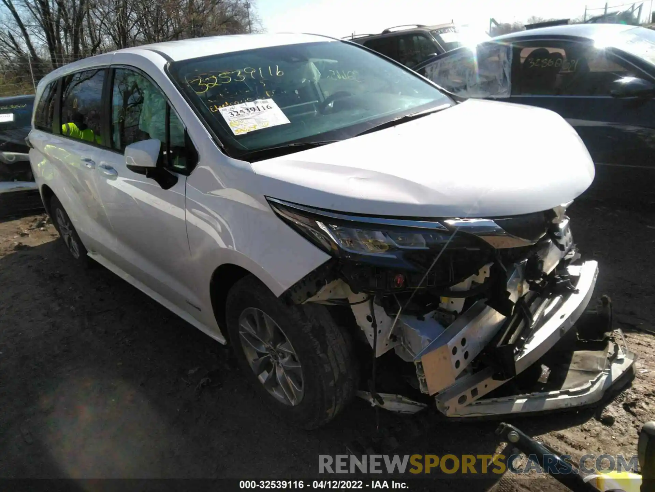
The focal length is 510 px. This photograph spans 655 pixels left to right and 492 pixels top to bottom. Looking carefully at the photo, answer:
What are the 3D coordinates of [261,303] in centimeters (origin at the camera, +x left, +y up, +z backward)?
(30, -26, -236)

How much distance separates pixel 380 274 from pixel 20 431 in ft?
7.73

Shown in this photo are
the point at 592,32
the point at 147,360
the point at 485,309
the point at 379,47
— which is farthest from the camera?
the point at 379,47

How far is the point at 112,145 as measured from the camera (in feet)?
11.2

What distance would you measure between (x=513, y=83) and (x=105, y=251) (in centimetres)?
410

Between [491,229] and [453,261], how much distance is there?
0.19m

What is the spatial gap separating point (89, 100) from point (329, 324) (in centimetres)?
274

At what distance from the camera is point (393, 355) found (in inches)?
94.6

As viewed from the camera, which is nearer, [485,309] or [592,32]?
[485,309]

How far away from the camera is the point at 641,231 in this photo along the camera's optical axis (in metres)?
4.32

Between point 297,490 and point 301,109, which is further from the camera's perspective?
point 301,109

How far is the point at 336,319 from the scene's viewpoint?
2.29m

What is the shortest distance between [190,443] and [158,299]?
1074 mm

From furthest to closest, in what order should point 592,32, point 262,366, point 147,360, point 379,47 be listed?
1. point 379,47
2. point 592,32
3. point 147,360
4. point 262,366

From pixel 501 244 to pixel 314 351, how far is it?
0.90 m

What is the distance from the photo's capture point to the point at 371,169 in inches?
84.4

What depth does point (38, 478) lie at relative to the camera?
258 centimetres

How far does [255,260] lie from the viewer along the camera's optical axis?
2.22 metres

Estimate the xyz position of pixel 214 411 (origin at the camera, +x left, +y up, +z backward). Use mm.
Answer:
(628, -919, -2867)

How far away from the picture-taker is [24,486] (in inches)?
100

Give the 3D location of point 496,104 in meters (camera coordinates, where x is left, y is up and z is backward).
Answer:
(-1.08, 0.91, -3.29)

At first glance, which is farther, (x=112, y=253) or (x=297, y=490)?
(x=112, y=253)

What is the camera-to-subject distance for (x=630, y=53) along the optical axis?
14.4 feet
